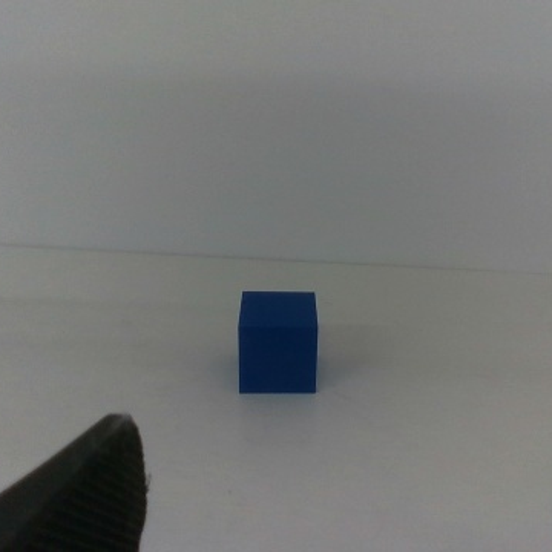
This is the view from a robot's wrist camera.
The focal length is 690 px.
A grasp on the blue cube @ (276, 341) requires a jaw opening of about 0.049 m.
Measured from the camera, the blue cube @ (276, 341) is 0.435 m away.
